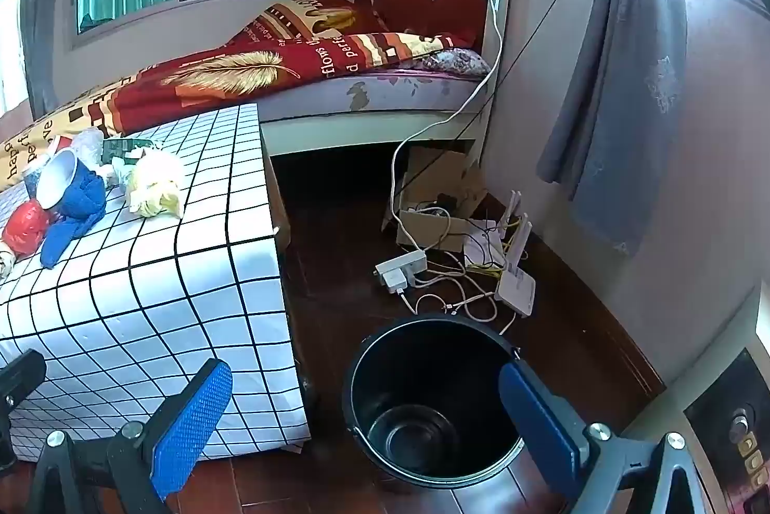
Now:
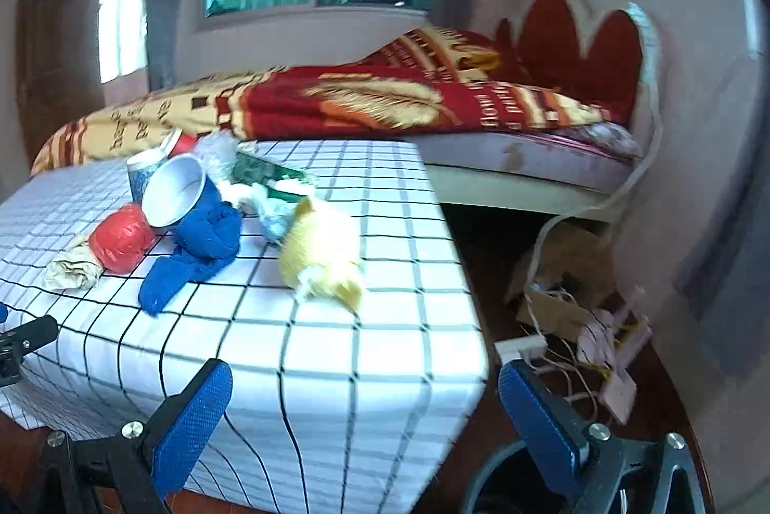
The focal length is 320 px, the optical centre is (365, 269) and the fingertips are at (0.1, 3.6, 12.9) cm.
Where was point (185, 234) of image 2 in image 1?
[67, 202]
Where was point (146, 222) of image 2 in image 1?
[41, 206]
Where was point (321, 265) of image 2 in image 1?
[147, 186]
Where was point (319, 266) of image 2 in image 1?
[145, 187]
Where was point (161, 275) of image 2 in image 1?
[53, 238]
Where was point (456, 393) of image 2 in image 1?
[253, 252]
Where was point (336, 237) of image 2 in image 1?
[160, 166]
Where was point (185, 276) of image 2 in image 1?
[70, 233]
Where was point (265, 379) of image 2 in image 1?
[119, 277]
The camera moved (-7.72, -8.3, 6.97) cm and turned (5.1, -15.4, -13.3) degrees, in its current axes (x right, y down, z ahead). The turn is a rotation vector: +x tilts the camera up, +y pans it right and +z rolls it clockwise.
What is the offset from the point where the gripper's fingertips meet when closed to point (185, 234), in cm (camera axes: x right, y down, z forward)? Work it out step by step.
Match in image 1: (67, 202)
Lens distortion: too large to triangulate
Depth: about 23.5 cm
Right of the camera: about -14.9 cm
Down from the camera: about -2.9 cm
Offset = (right, down, depth) - fingertips = (-14.9, -2.9, 23.5) - (0.1, 3.6, 12.9) = (-15.0, -6.5, 10.6) cm
Between the fingers? no
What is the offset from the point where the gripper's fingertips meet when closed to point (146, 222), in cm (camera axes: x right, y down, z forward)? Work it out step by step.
Match in image 1: (41, 206)
Lens distortion: too large to triangulate
Depth: about 25.1 cm
Right of the camera: about -20.9 cm
Down from the camera: about -4.5 cm
Offset = (right, down, depth) - fingertips = (-20.9, -4.5, 25.1) - (0.1, 3.6, 12.9) = (-21.0, -8.1, 12.2) cm
Between the fingers? no
